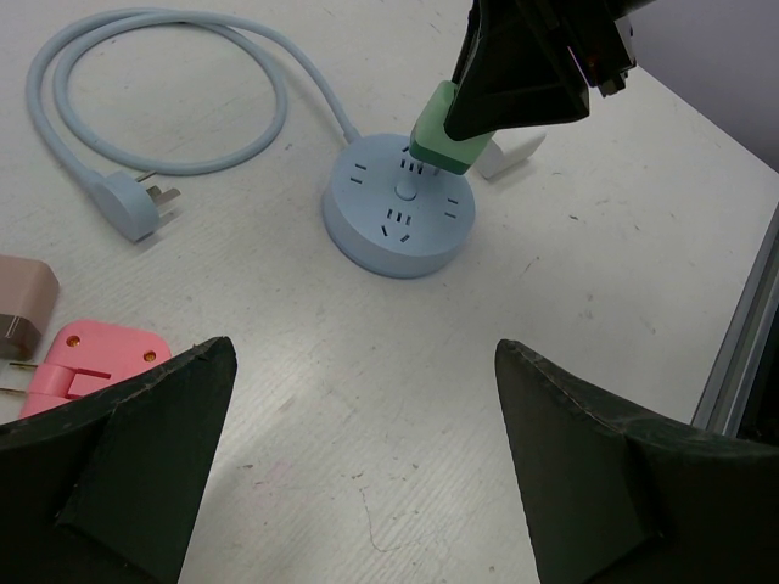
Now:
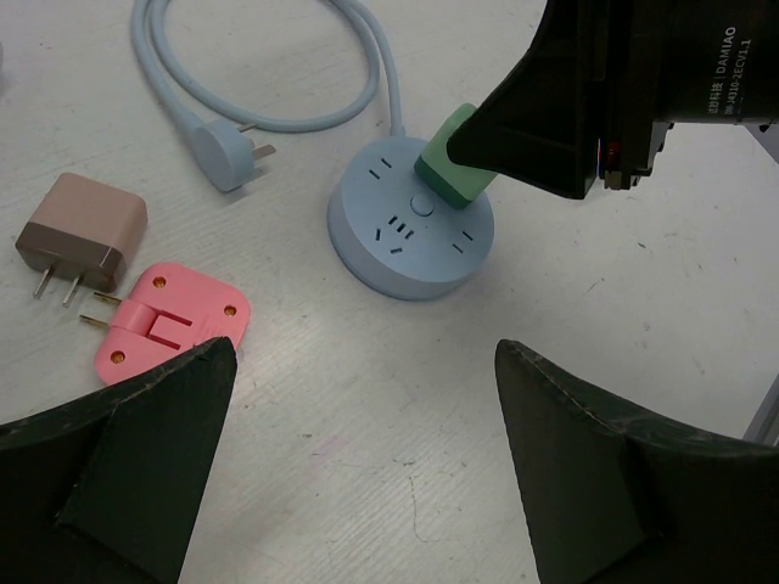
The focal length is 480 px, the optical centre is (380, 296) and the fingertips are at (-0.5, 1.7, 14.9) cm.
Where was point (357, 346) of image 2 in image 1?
[290, 368]
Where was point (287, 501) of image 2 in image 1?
[235, 535]
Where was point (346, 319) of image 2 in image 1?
[275, 343]
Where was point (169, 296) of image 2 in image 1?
[85, 353]
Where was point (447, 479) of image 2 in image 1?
[399, 485]
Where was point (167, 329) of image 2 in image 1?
[85, 385]
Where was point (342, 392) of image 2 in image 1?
[280, 416]
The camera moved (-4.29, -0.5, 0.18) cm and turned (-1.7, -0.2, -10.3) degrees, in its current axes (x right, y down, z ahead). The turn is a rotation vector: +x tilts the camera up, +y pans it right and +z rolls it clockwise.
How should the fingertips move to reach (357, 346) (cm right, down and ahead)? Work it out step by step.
Same point in image 1: (290, 368)
Lens distortion: small
Without the rotation = (290, 368) rotated by (1.7, 0.2, 10.3) degrees = (282, 337)
Parallax in x = 282 - 357 = -75 px
Pixels from centre = 282 - 380 = -98 px
Depth = (focal length * move right - pixels from centre * move ahead) / parallax = (480 * (-4.29) - (-98) * 0.18) / (-75) = (-2059.2 - (-17.64)) / (-75) = -2041.56 / (-75) = 27.2 cm
Right of the camera = (x - centre x) * depth / focal length = (357 - 380) * 27.2 / 480 = -1.3 cm
Down from the camera = (y - centre y) * depth / focal length = (346 - 296) * 27.2 / 480 = 2.8 cm
Offset = (right, down, depth) - fingertips = (-1.3, 2.8, 27.2) - (-0.5, 1.7, 14.9) = (-0.8, 1.1, 12.3) cm
Is that point where the fingertips would close? no
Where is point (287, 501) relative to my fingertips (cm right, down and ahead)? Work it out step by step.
Same point in image 1: (235, 535)
Lens distortion: small
Without the rotation = (235, 535) rotated by (1.7, 0.2, 10.3) degrees = (200, 488)
Parallax in x = 200 - 287 = -87 px
Pixels from centre = 200 - 380 = -180 px
Depth = (focal length * move right - pixels from centre * move ahead) / parallax = (480 * (-4.29) - (-180) * 0.18) / (-87) = (-2059.2 - (-32.4)) / (-87) = -2026.8 / (-87) = 23.3 cm
Right of the camera = (x - centre x) * depth / focal length = (287 - 380) * 23.3 / 480 = -4.5 cm
Down from the camera = (y - centre y) * depth / focal length = (501 - 296) * 23.3 / 480 = 10.0 cm
Offset = (right, down, depth) - fingertips = (-4.5, 10.0, 23.3) - (-0.5, 1.7, 14.9) = (-4.0, 8.3, 8.4) cm
Is that point where the fingertips would close? no
